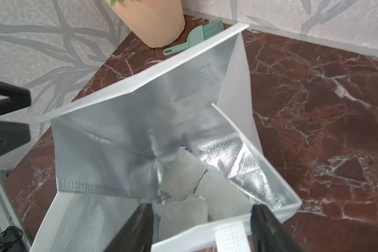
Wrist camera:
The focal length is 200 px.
1. Work out how far the white handle strap at pixel (x=233, y=246) is from the ice pack at pixel (x=185, y=178). I need it in centimeters. Reply in plain English.
Roughly 27.1 centimetres.
2. Looking at the picture, what's the actual width of the ice pack at pixel (x=185, y=178) (centimeters)? Reply in plain English.
My estimate is 6.6 centimetres.
3. Who's closer to the camera, the ice pack at pixel (x=185, y=178) or the white handle strap at pixel (x=233, y=246)? Reply in plain English.
Going with the white handle strap.
